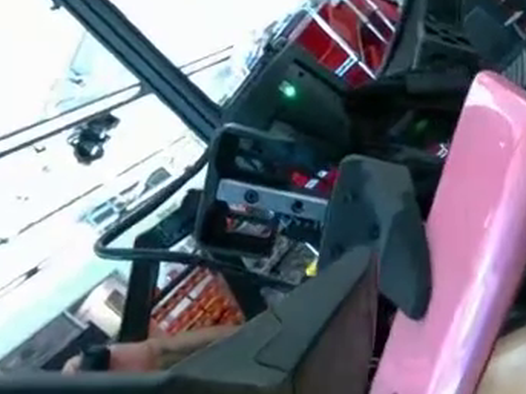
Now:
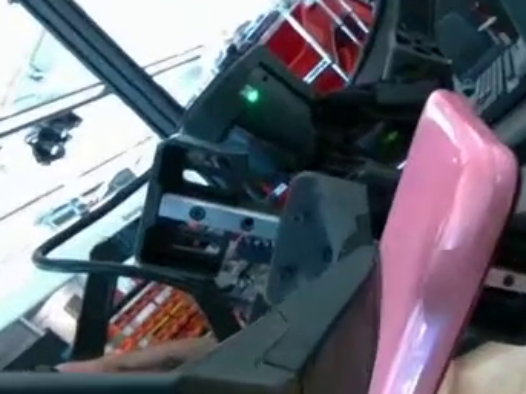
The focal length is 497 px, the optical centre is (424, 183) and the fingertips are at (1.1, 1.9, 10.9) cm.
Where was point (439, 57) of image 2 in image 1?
[467, 46]
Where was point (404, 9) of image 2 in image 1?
[431, 2]
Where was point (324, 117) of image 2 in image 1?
[356, 108]
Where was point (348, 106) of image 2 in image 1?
[381, 96]
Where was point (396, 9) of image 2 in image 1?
[423, 1]
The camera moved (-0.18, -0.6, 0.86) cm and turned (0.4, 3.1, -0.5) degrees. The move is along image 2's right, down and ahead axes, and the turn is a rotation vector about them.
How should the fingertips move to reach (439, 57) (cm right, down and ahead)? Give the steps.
In image 1: (467, 46)
Lens distortion: small
With the camera's turn undone = (467, 46) rotated by (-0.4, -3.1, 0.5) degrees = (441, 50)
Disparity in y = 50 - 57 = -7 px, too small to triangulate
Depth by eye ≈ 33.0 cm
Right of the camera = (x - centre x) * depth / focal length = (439 - 424) * 33.0 / 497 = 1.0 cm
Down from the camera = (y - centre y) * depth / focal length = (57 - 183) * 33.0 / 497 = -8.4 cm
From the fingertips = (right, down, depth) - fingertips = (1.0, -8.4, 33.0) - (1.1, 1.9, 10.9) = (-0.1, -10.3, 22.1) cm
If I closed now, would that point be between the fingertips? no
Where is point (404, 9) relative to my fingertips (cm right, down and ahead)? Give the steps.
In image 1: (431, 2)
Lens distortion: small
With the camera's turn undone = (431, 2) rotated by (-0.4, -3.1, 0.5) degrees = (406, 6)
Disparity in y = 6 - 9 = -3 px, too small to triangulate
Depth by eye ≈ 33.8 cm
Right of the camera = (x - centre x) * depth / focal length = (404 - 424) * 33.8 / 497 = -1.4 cm
Down from the camera = (y - centre y) * depth / focal length = (9 - 183) * 33.8 / 497 = -11.8 cm
From the fingertips = (right, down, depth) - fingertips = (-1.4, -11.8, 33.8) - (1.1, 1.9, 10.9) = (-2.5, -13.7, 22.9) cm
If I closed now, would that point be between the fingertips? no
